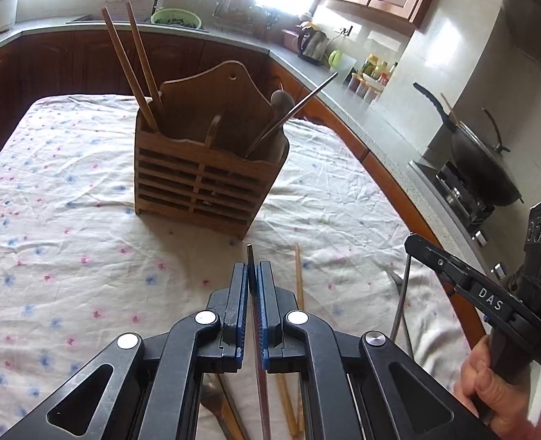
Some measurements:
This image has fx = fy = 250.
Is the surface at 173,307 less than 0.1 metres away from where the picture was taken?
Nope.

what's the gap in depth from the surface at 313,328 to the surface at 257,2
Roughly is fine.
~1.15 metres.

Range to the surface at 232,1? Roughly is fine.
~1.14 metres.

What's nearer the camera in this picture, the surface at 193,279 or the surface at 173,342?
The surface at 173,342.

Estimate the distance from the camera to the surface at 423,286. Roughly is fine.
~0.39 metres.

